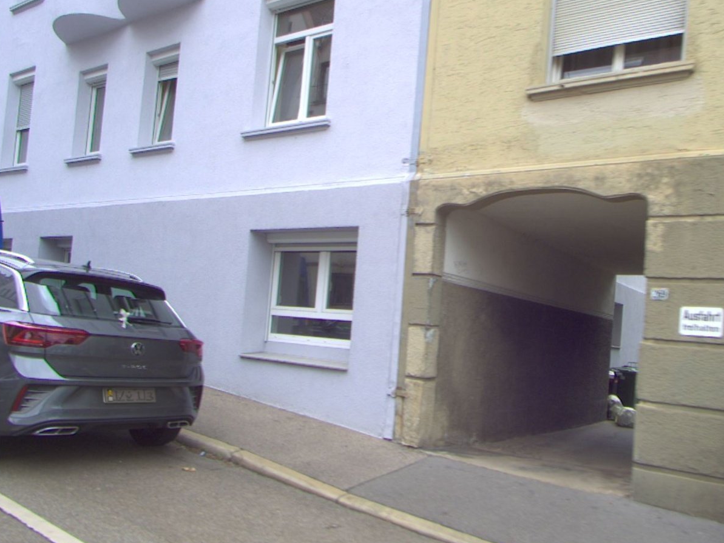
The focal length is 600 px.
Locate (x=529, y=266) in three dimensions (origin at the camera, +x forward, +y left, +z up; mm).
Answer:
(8446, -2428, 74)

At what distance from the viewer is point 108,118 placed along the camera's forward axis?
35.9 ft

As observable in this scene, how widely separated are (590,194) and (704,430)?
226cm

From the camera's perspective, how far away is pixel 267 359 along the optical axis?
25.5ft

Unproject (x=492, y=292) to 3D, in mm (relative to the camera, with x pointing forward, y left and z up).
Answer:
(7490, -1668, -255)

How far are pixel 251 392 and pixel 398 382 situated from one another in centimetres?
233

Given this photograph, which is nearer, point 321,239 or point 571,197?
point 571,197

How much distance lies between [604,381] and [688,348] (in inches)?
284

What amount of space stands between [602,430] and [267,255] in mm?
6466

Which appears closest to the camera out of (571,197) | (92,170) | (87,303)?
(87,303)

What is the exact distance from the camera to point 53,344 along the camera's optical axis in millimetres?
4704

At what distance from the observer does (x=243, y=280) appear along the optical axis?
27.2 ft

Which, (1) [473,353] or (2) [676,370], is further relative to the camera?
(1) [473,353]

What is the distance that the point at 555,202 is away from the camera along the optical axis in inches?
247

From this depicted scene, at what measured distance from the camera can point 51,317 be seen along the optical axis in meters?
4.77

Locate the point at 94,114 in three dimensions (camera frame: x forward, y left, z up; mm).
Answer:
(11871, 4745, 2702)

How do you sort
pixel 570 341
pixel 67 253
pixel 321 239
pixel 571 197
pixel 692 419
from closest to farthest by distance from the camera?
1. pixel 692 419
2. pixel 571 197
3. pixel 321 239
4. pixel 570 341
5. pixel 67 253

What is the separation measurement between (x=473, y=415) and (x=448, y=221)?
2.30 meters

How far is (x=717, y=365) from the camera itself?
4.51m

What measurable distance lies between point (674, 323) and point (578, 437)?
15.3 feet

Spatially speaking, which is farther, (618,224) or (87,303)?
(618,224)

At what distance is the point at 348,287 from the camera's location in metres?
12.6

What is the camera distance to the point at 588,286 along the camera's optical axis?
34.4 feet
